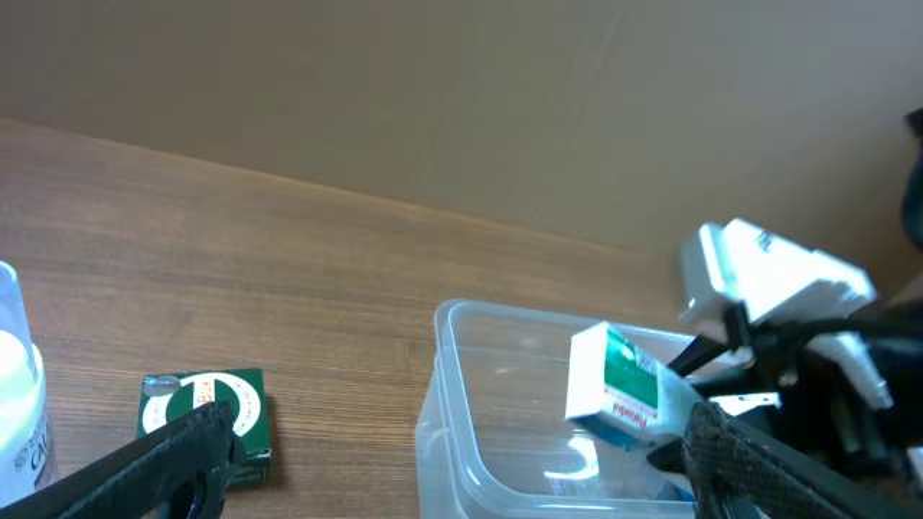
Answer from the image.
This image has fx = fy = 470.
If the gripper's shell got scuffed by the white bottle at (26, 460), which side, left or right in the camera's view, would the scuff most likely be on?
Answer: left
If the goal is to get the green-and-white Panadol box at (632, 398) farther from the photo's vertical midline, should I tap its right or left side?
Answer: left
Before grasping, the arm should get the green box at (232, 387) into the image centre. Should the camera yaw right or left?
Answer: left
